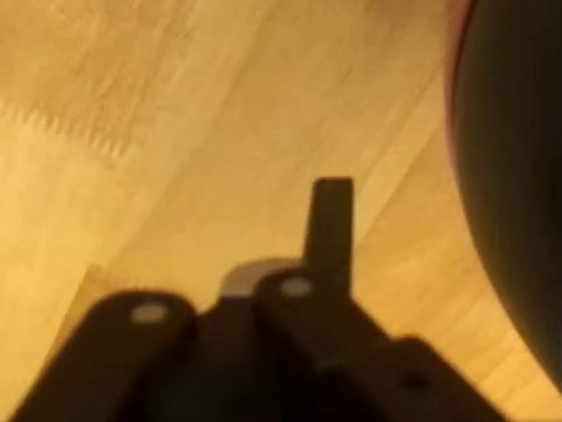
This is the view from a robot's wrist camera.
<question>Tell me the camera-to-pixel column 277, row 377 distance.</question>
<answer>11.7 cm</answer>
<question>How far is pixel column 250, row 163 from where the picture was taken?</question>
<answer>28.2 cm</answer>
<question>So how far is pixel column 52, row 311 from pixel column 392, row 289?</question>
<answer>11.7 cm</answer>
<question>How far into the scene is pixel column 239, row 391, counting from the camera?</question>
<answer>11.8 cm</answer>
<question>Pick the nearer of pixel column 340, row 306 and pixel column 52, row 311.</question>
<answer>pixel column 340, row 306</answer>
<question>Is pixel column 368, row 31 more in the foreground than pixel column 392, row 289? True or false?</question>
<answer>true</answer>
